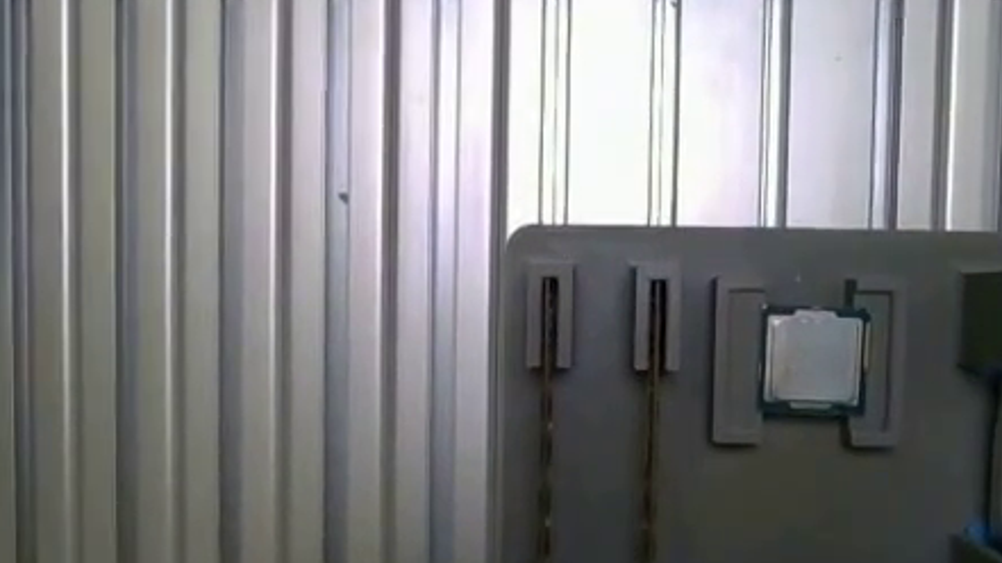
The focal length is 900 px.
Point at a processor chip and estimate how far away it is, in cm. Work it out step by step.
Position in the image: (814, 346)
Endpoints: (813, 414), (816, 309)
Apparent span = sqrt((816 - 813)^2 + (414 - 309)^2) = 105 px
True span: about 3.5 cm
Depth = focal length * true span / apparent span = 900 * 3.5 / 105 = 30.0 cm
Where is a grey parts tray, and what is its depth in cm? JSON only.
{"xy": [810, 521], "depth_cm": 31.7}
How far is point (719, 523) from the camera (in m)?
0.32
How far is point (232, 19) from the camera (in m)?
0.33
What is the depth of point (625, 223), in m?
0.32
